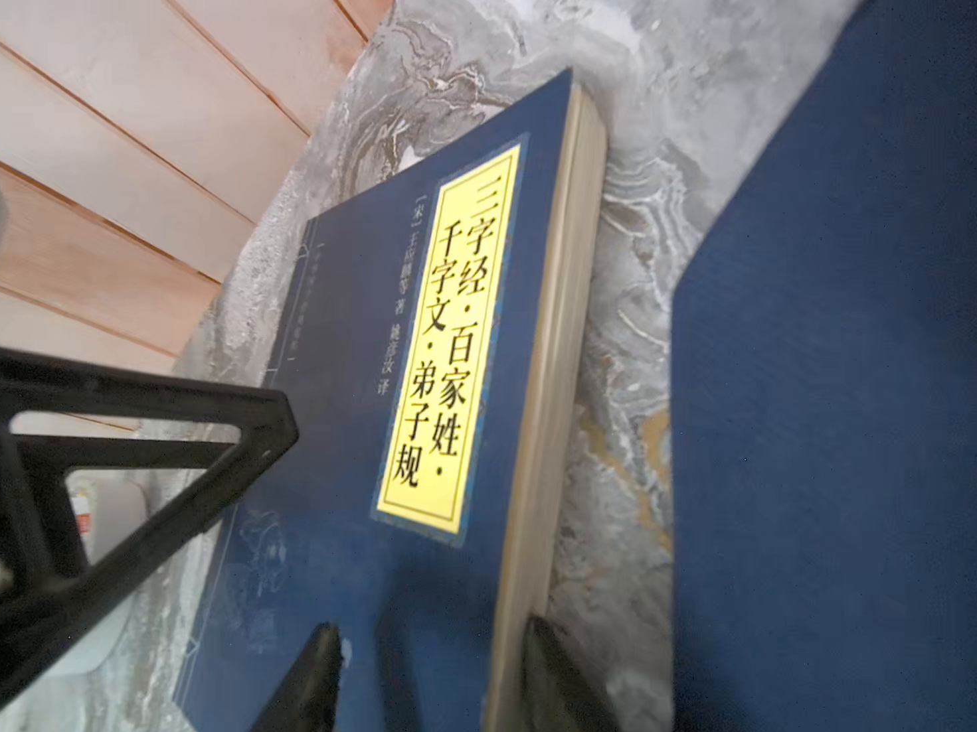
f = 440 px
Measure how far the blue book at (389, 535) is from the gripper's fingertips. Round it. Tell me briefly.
1 inch, roughly.

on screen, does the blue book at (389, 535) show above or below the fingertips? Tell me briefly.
In the image, the blue book at (389, 535) is above the fingertips.

